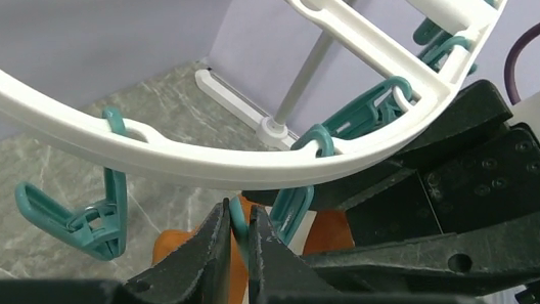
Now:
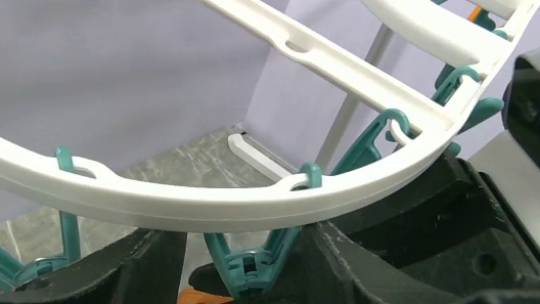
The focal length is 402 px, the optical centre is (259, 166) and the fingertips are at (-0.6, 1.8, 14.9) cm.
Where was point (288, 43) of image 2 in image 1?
out of view
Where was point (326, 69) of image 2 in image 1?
[338, 29]
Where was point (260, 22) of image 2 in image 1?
out of view
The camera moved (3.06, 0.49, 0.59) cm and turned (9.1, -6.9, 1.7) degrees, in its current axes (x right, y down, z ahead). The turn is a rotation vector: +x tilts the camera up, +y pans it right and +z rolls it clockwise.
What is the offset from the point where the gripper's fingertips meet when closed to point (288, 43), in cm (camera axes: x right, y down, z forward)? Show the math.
Match in image 1: out of view, so can't triangulate
Depth ≈ 17.1 cm
Right of the camera = (x - centre x) * depth / focal length = (288 - 259) * 17.1 / 402 = 1.2 cm
Down from the camera = (y - centre y) * depth / focal length = (43 - 166) * 17.1 / 402 = -5.2 cm
From the fingertips = (right, down, depth) - fingertips = (1.2, -5.2, 17.1) - (-0.6, 1.8, 14.9) = (1.8, -7.0, 2.2) cm
Between the fingers? no
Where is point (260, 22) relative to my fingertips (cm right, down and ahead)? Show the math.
Match in image 1: out of view, so can't triangulate
Depth ≈ 17.5 cm
Right of the camera = (x - centre x) * depth / focal length = (260 - 259) * 17.5 / 402 = 0.0 cm
Down from the camera = (y - centre y) * depth / focal length = (22 - 166) * 17.5 / 402 = -6.3 cm
From the fingertips = (right, down, depth) - fingertips = (0.0, -6.3, 17.5) - (-0.6, 1.8, 14.9) = (0.6, -8.1, 2.6) cm
Between the fingers? no
